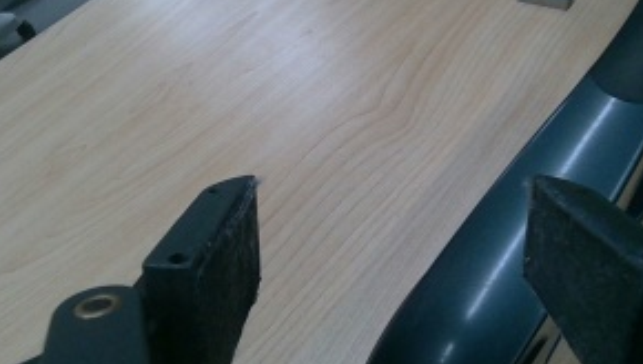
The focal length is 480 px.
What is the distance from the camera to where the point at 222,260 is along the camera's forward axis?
0.268 ft

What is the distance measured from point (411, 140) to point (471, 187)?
47mm

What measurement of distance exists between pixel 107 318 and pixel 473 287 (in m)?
0.109

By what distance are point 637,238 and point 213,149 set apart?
0.275m

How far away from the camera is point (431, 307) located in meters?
0.147

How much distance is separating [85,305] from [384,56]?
11.49 inches

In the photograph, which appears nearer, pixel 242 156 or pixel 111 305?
pixel 111 305

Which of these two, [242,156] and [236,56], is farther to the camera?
[236,56]

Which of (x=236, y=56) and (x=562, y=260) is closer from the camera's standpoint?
(x=562, y=260)

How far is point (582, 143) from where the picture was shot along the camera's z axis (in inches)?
5.82

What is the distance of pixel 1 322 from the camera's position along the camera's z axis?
0.906 ft

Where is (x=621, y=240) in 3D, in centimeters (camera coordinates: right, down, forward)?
(4.6, 0.9, 7.1)

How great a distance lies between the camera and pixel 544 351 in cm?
14.9

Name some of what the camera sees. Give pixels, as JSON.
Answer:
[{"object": "stapler", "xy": [562, 172]}]

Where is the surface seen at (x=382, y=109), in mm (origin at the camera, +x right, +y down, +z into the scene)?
(39, -45, 303)

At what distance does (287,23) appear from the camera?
0.382m

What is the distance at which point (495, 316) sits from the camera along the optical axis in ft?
0.456

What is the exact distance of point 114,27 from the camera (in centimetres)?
44.1
